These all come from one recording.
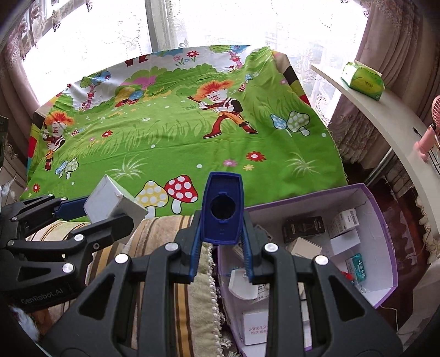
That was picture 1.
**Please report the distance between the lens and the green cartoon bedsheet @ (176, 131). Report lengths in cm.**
37.0

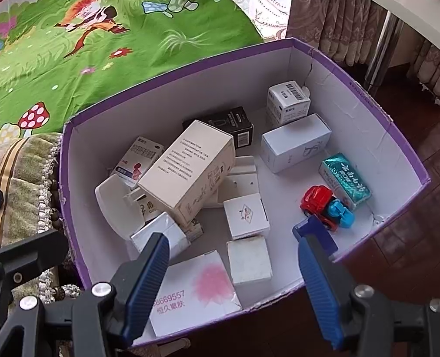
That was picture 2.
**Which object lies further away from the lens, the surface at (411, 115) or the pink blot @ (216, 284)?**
surface at (411, 115)

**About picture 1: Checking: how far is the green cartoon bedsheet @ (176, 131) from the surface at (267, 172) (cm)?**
22.1

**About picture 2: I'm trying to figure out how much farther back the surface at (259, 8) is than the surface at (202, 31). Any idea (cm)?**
56.0

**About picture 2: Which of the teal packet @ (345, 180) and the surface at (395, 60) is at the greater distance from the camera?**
surface at (395, 60)

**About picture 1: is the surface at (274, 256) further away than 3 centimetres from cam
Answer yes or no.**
yes

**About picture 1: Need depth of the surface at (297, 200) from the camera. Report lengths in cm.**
25.5

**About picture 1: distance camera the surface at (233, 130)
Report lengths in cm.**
37.0

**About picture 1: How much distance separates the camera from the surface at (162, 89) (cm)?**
50.6

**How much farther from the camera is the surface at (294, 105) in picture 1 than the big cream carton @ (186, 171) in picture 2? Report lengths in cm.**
8.7

